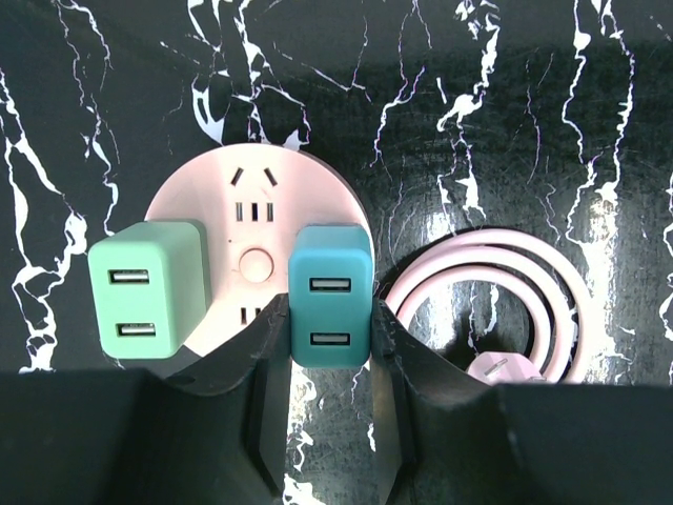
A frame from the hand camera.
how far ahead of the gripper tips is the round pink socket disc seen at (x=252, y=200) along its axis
Measured along the approach axis, the fingertips are short of the round pink socket disc seen at (x=252, y=200) by 3.9 cm.

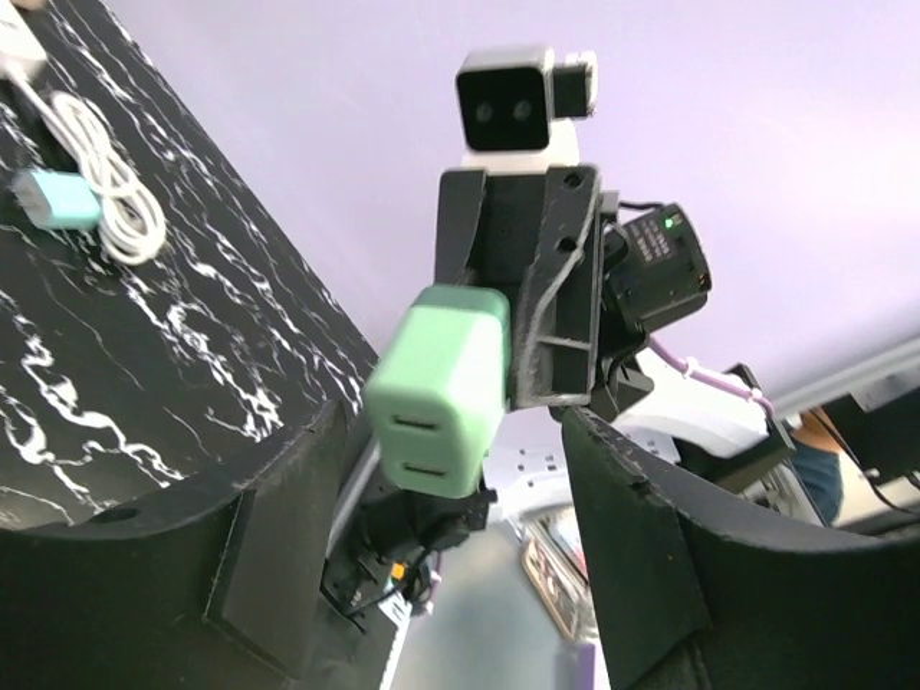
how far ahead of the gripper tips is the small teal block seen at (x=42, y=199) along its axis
Measured along the approach axis, the fingertips are short of the small teal block seen at (x=42, y=199) by 28.4 cm.

